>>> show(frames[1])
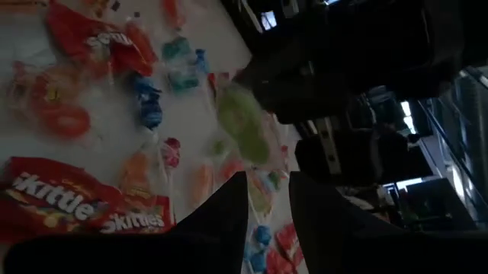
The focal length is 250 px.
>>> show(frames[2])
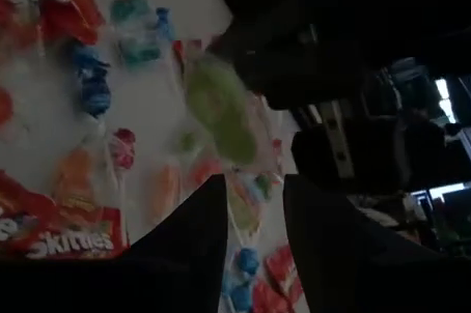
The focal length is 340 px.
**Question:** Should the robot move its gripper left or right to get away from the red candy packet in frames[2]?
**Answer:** right

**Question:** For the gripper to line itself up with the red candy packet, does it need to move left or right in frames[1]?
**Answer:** left

